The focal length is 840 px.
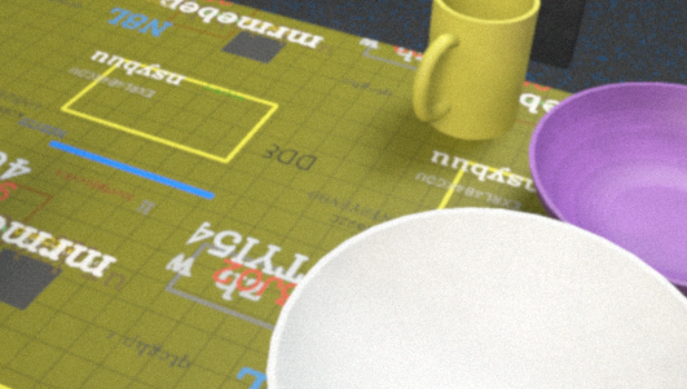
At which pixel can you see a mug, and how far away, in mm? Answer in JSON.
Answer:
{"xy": [475, 54], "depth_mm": 536}

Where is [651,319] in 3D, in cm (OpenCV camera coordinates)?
(14.5, 5.9, 38.9)

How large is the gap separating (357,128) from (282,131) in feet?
0.169

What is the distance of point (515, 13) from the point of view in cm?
57.4

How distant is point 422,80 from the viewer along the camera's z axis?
0.525 m

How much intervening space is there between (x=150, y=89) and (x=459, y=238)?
29.1 cm

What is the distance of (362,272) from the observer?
1.341 ft

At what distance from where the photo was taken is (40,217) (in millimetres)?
512

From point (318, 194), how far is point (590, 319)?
19.4cm

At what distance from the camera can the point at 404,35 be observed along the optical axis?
2059mm

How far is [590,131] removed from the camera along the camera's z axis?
549 millimetres

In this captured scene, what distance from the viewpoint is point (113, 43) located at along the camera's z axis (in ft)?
2.166

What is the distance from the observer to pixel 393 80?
2.072 feet

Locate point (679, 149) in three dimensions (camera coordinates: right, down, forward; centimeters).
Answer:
(22.4, -3.0, 55.3)
